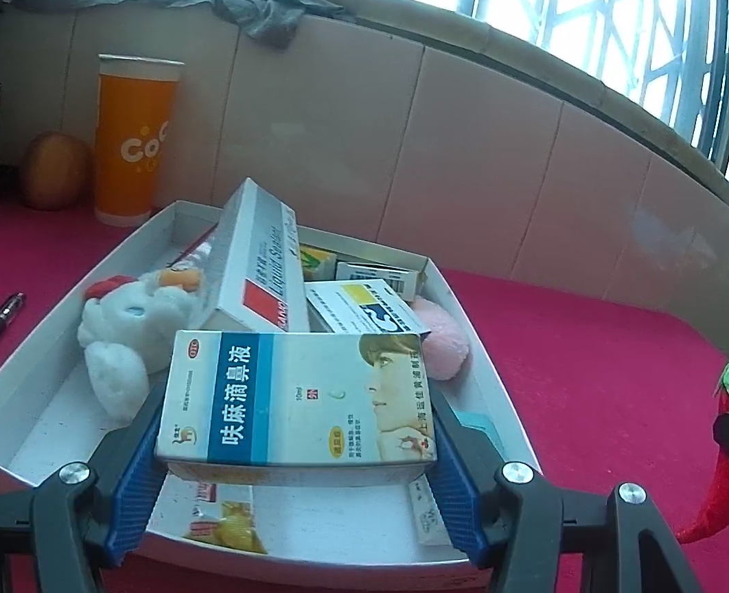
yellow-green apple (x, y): no yellow-green apple in this image
the tray at (13, 396) range from camera (centimetres): 13.2
